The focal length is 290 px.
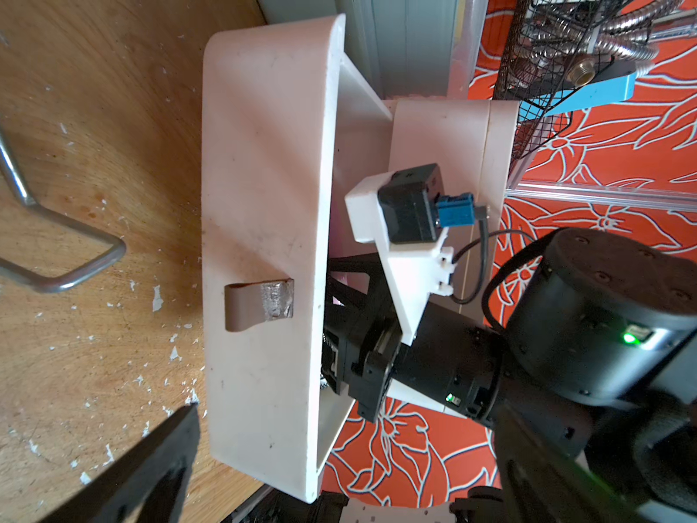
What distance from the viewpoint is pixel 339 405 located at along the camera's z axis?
23.5 cm

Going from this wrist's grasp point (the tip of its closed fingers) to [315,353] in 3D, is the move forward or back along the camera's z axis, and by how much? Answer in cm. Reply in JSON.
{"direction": "forward", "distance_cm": 6.7}

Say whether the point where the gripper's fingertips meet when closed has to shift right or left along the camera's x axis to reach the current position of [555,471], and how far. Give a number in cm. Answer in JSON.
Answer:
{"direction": "right", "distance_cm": 4.8}

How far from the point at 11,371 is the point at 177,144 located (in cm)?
16.4

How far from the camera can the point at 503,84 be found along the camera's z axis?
16.49 inches

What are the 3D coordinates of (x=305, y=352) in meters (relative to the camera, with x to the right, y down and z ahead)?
(-0.024, 0.047, 0.163)

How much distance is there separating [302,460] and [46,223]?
19.1 cm

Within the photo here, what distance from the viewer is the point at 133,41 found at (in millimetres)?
181

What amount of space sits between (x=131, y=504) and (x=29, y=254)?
0.500 ft

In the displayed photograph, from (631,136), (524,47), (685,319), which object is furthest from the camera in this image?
(631,136)

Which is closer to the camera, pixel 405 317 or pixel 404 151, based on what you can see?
pixel 405 317

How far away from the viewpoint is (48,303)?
0.527 feet

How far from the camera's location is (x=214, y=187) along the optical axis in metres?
0.165

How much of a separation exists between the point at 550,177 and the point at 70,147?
3.207ft

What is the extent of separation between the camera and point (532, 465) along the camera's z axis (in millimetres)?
74

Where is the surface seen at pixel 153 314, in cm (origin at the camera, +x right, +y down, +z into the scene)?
(-15.2, 3.8, 22.6)

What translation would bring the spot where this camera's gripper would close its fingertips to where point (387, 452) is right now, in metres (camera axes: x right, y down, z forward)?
(0.104, 0.426, 0.696)

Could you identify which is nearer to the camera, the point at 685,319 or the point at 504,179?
the point at 685,319

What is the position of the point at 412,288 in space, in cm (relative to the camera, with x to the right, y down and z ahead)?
(3.5, 1.3, 16.1)

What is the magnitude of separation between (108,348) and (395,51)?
0.350 metres

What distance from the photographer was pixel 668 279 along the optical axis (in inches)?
5.25

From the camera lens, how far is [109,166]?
179 millimetres

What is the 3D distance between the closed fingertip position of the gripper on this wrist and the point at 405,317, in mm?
77

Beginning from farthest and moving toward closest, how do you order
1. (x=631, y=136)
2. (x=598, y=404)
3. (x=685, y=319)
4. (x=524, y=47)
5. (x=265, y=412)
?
(x=631, y=136), (x=524, y=47), (x=265, y=412), (x=598, y=404), (x=685, y=319)

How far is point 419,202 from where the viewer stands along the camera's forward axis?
0.144 meters

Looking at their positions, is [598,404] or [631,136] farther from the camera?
[631,136]

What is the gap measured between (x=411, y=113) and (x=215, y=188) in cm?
17.6
